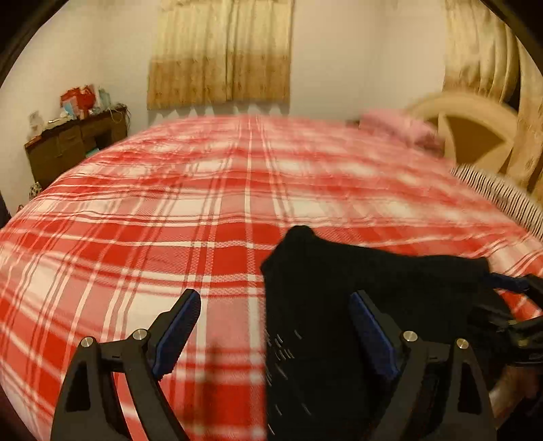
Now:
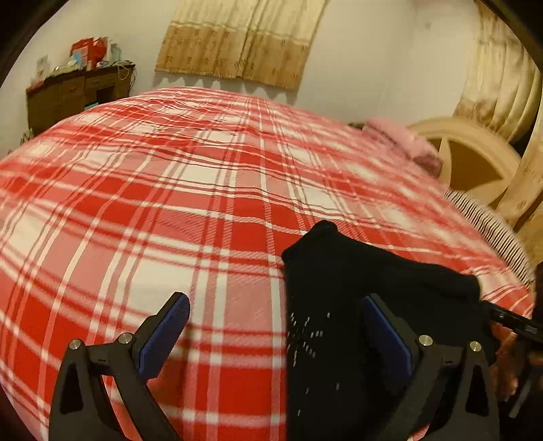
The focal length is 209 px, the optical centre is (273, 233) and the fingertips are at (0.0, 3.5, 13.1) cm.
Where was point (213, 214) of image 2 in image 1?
[197, 244]
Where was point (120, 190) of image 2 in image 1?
[117, 234]
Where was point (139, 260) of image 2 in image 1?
[134, 294]
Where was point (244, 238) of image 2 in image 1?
[225, 262]
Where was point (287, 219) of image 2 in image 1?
[270, 236]
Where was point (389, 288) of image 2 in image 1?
[378, 283]
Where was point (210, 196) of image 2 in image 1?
[196, 227]
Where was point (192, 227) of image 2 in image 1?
[179, 259]
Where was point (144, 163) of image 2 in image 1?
[137, 205]
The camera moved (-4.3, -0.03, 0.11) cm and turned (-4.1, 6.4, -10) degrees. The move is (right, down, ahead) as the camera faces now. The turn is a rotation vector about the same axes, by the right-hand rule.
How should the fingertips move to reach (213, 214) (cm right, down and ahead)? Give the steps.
Match in image 1: (197, 244)
Lens distortion: small
With the camera's turn undone = (197, 244) rotated by (4.1, -6.4, 10) degrees = (170, 213)
Parallax in x = 170 - 213 = -43 px
Pixels from centre = 170 - 273 = -103 px
Depth = (focal length * move right - pixels from centre * move ahead) / parallax = (209 * (-4.3) - (-103) * 0.11) / (-43) = (-898.7 - (-11.33)) / (-43) = -887.37 / (-43) = 20.6 cm
Right of the camera ≈ -6.1 cm
Down from the camera ≈ -1.9 cm
From the fingertips = (right, down, depth) - fingertips = (-6.1, -1.9, 20.6) - (0.0, 3.5, 13.1) = (-6.1, -5.4, 7.5) cm
If I closed now, would that point be between the fingertips? no
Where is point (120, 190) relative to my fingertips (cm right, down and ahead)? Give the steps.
Match in image 1: (117, 234)
Lens distortion: too large to triangulate
Depth by eye ≈ 18.2 cm
Right of the camera ≈ -16.9 cm
Down from the camera ≈ -4.8 cm
From the fingertips = (right, down, depth) - fingertips = (-16.9, -4.8, 18.2) - (0.0, 3.5, 13.1) = (-16.9, -8.3, 5.1) cm
If I closed now, would that point be between the fingertips? no
